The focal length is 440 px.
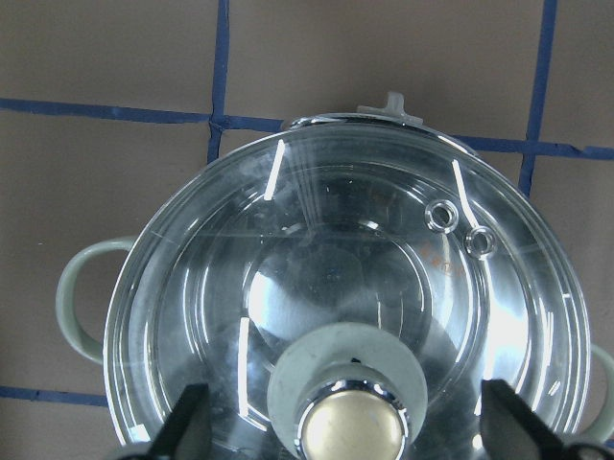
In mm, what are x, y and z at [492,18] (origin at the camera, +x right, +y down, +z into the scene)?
(132, -154, 325)

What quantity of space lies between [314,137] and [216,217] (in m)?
0.063

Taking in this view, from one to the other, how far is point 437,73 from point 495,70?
0.043m

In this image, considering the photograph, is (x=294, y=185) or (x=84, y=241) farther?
(x=84, y=241)

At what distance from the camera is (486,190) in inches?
8.35

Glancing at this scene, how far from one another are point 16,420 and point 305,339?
33.3cm

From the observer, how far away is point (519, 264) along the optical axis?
218 mm

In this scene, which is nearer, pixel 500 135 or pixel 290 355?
pixel 290 355

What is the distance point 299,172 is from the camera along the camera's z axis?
22.0 centimetres

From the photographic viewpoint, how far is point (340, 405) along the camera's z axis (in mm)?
162

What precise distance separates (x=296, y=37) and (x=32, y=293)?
0.960 feet

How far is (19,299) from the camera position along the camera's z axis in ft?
1.180

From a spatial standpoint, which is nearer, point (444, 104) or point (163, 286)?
point (163, 286)

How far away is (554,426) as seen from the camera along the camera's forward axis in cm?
22.5

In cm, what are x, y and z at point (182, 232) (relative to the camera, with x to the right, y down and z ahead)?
(-6.4, 0.3, 21.8)

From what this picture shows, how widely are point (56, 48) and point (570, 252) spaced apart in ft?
1.393

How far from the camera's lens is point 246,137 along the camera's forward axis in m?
0.338

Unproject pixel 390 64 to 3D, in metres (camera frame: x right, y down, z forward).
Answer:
(0.058, -0.121, 0.331)

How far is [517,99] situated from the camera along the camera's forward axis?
0.333m

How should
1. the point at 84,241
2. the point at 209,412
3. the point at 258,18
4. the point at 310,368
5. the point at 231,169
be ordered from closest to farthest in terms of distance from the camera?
the point at 209,412 < the point at 310,368 < the point at 231,169 < the point at 258,18 < the point at 84,241

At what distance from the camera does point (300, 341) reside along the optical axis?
0.610 feet

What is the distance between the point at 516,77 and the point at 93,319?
382 millimetres

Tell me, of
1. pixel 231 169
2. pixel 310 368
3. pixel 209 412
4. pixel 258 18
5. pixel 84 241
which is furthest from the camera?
pixel 84 241
